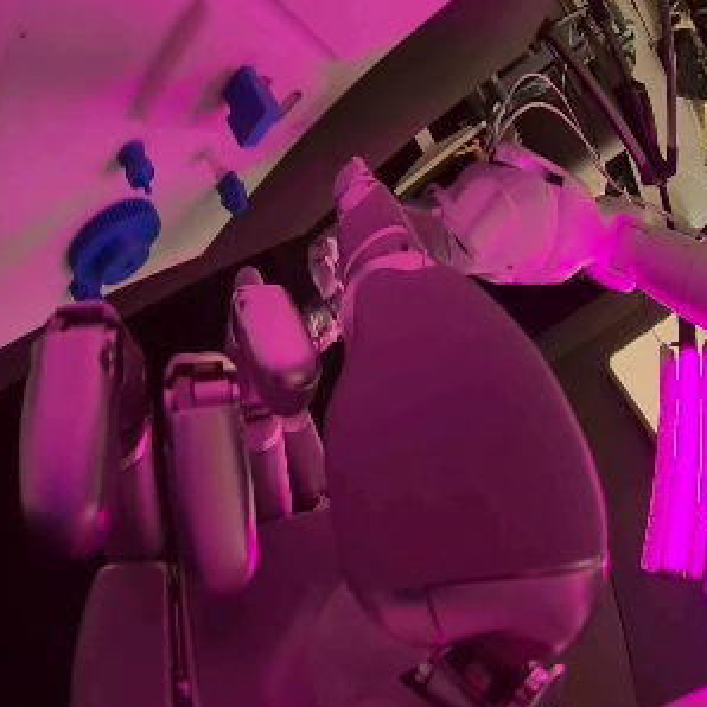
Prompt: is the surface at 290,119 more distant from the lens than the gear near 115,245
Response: yes

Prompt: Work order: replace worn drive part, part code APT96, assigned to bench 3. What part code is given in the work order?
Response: APT96

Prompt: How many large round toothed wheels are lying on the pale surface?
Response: One

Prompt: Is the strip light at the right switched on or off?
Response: Switched on

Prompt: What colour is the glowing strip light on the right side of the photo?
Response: The glowing strip light is bright magenta pink.

